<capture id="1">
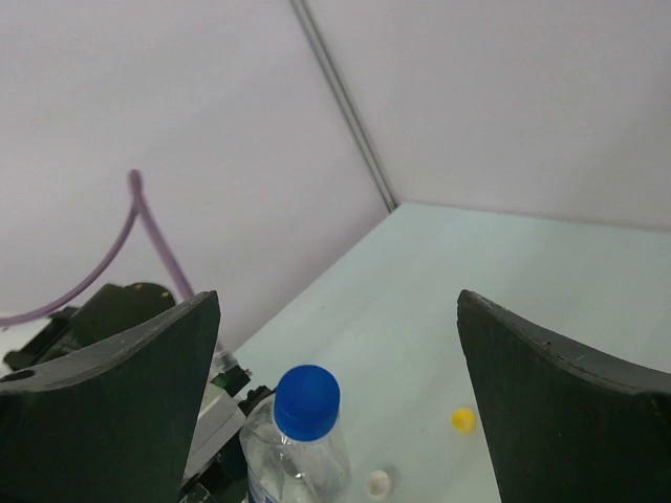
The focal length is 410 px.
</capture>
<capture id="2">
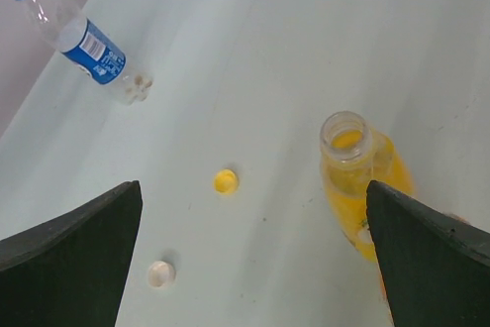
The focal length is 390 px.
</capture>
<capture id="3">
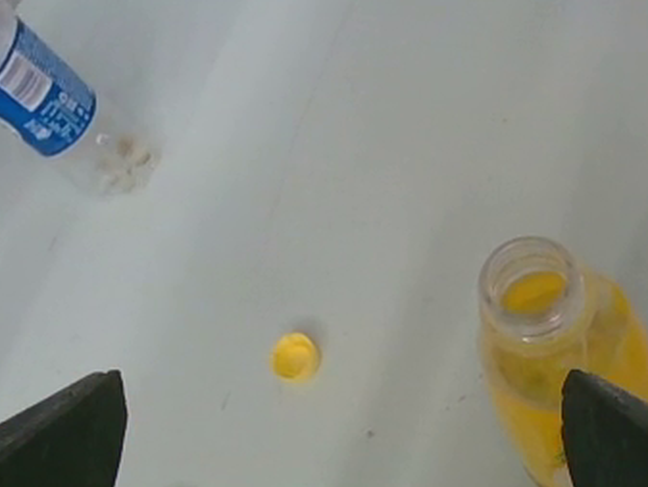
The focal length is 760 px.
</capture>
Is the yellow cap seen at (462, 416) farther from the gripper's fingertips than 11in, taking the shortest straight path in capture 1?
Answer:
yes
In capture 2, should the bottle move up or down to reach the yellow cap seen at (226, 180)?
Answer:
down
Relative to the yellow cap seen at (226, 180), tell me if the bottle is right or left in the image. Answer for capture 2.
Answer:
left
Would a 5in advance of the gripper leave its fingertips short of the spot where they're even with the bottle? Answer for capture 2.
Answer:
yes
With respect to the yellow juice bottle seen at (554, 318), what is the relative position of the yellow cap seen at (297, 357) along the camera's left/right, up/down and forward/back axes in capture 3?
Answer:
left 3.3in / down 1.2in / forward 10.8in
